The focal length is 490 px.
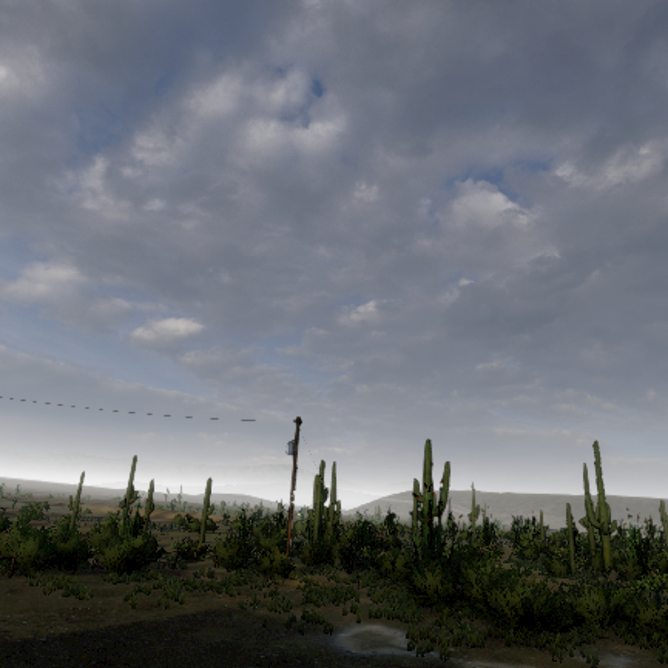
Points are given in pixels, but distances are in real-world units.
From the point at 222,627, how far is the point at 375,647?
4.63 m

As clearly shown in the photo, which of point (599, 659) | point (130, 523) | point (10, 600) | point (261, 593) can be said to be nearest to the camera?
point (599, 659)

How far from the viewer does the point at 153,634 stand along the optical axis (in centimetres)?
1320

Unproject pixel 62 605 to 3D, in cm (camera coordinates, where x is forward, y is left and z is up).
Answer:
(1592, 877, -888)

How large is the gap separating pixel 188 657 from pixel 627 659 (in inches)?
500

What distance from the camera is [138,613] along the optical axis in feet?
51.9

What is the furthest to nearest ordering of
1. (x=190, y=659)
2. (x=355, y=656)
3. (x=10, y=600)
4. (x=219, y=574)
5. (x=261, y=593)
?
(x=219, y=574) > (x=261, y=593) > (x=10, y=600) > (x=355, y=656) > (x=190, y=659)

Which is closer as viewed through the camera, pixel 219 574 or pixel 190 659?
pixel 190 659

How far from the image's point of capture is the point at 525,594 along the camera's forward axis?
51.7 ft

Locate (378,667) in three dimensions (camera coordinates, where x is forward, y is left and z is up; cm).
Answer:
(1192, -110, -819)

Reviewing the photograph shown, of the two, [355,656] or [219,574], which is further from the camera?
[219,574]

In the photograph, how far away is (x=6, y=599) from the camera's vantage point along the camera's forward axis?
52.5 feet

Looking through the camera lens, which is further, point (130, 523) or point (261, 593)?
point (130, 523)

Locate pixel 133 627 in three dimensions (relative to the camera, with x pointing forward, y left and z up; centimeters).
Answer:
(1379, 562, -831)

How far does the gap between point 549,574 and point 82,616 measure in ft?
103

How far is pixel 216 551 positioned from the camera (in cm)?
2515

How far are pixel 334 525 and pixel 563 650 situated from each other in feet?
80.2

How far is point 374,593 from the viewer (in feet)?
73.7

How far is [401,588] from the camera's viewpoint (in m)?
23.0

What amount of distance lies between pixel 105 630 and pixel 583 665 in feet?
43.3

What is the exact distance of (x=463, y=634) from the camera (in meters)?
15.6

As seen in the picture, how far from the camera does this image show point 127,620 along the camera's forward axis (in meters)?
14.5

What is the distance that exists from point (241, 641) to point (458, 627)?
7176 millimetres
